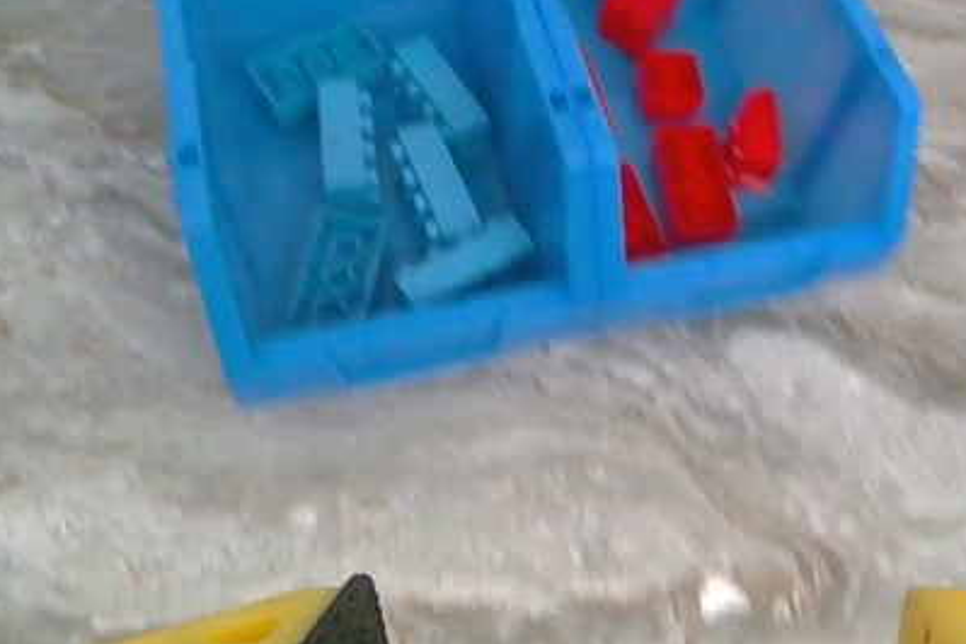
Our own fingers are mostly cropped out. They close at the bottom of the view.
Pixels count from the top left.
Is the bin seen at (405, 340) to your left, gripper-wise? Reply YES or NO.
YES
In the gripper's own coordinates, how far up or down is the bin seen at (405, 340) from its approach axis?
down by 11.5 centimetres
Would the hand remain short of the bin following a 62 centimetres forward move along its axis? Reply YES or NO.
NO
